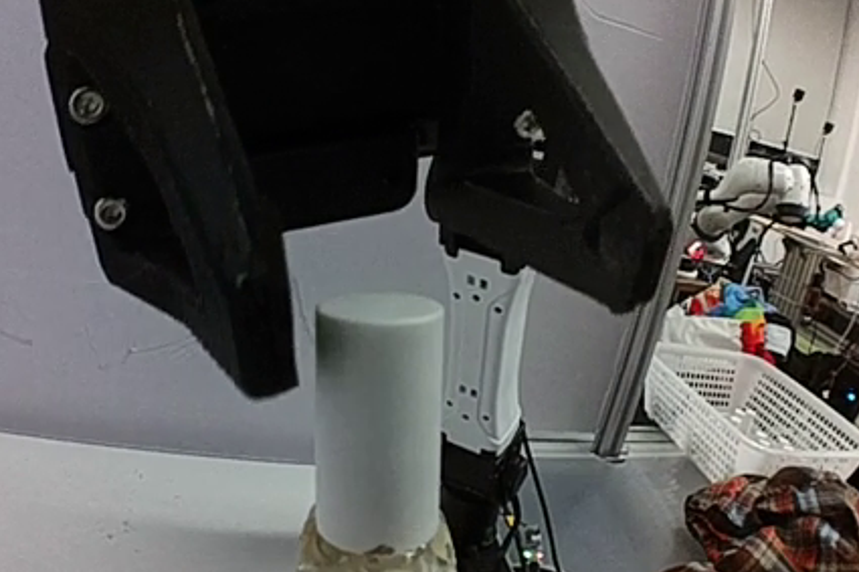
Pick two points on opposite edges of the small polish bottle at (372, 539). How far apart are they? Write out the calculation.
Real size ≈ 1.9 cm
Edges: (302, 539), (449, 539)
Apparent size = 449 - 302 = 147 px
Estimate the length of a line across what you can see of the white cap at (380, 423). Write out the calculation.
Real size ≈ 1.5 cm
Edges: (315, 422), (438, 424)
Apparent size = sqrt((438 - 315)^2 + (424 - 422)^2) = 123 px
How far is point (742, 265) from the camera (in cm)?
264.3
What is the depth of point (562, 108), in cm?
10.2
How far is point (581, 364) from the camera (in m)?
0.844
